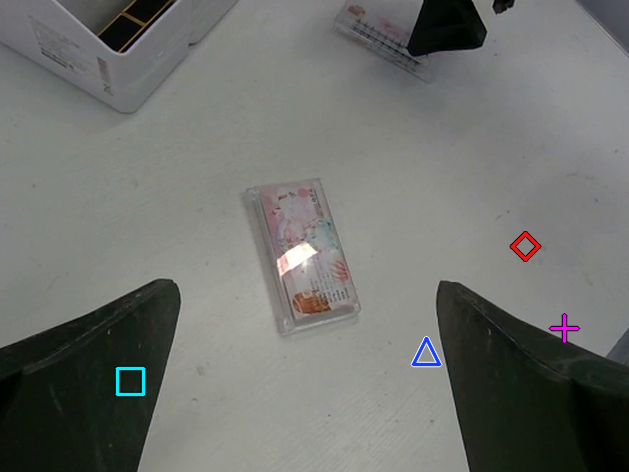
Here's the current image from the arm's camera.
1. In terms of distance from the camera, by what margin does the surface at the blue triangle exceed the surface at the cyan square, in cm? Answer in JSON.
{"result_cm": 26.0}
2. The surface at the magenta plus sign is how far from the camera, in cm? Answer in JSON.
{"result_cm": 41.9}
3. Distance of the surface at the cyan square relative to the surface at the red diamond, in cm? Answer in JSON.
{"result_cm": 40.8}
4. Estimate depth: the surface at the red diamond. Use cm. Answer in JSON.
{"result_cm": 44.2}
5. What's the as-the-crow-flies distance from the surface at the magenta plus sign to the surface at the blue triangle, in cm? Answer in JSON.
{"result_cm": 14.2}
